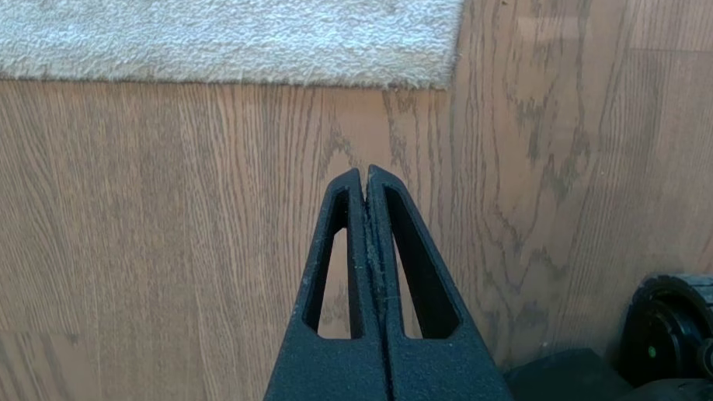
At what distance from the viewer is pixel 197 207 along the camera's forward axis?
1.579 ft

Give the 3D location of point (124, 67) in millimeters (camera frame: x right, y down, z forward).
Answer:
(-199, -113, 417)

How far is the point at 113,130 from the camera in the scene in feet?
1.466

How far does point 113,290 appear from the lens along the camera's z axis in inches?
20.36

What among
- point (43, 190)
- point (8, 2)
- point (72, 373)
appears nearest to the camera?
point (8, 2)

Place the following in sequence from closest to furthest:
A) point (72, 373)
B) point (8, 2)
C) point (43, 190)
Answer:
point (8, 2)
point (43, 190)
point (72, 373)

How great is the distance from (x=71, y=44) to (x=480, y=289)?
0.450 meters

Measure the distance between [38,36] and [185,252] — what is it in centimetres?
23.5

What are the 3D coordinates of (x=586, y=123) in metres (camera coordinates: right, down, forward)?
(0.205, -0.069, 0.465)

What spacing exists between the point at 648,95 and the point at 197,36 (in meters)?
0.392

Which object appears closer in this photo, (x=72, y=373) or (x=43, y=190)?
(x=43, y=190)

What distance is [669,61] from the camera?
44.6 centimetres

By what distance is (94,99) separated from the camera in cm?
43.4

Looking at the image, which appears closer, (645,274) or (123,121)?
(123,121)

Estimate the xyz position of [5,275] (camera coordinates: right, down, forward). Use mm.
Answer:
(-378, 81, 507)

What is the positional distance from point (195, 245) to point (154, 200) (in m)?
0.061

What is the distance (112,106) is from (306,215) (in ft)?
0.671

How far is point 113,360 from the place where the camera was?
1.823ft

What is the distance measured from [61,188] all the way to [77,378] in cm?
24.7

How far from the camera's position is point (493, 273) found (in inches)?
20.67

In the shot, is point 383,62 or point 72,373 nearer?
point 383,62

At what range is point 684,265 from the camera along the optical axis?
0.529m

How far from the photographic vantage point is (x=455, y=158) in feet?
1.555
